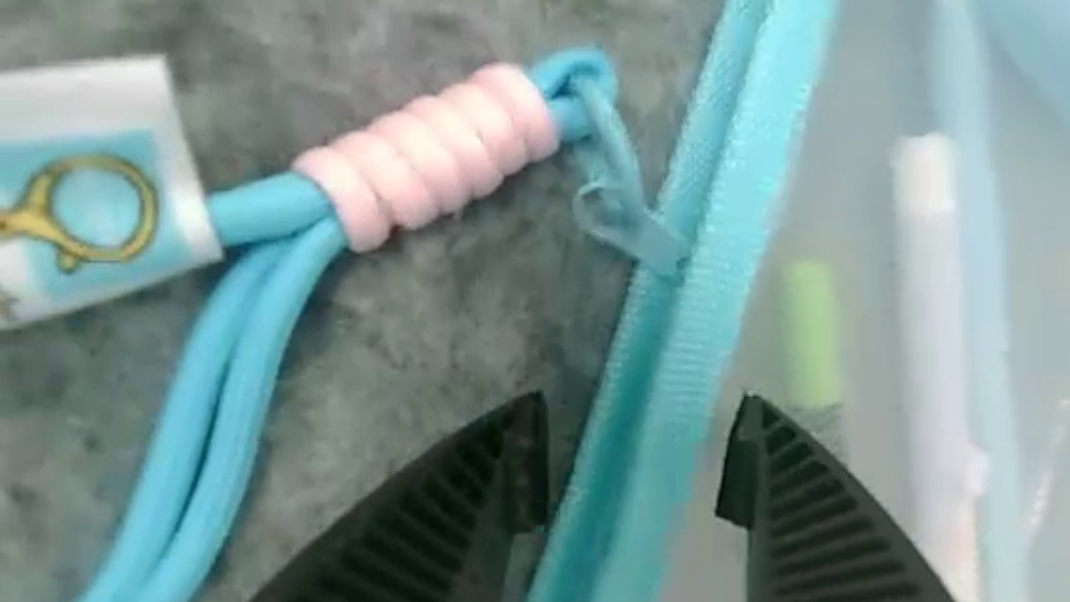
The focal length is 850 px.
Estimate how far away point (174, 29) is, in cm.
10.6
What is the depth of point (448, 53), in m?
0.124
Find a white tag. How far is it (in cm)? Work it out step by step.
Pixel: (76, 185)
Edge pixels: (50, 68), (114, 297)
Apparent span = sqrt((114 - 50)^2 + (297 - 68)^2) = 238 px
Real span ≈ 2.6 cm
Distance = focal length * real span / apparent span = 850 * 2.6 / 238 = 9.3 cm
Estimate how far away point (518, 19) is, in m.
0.129
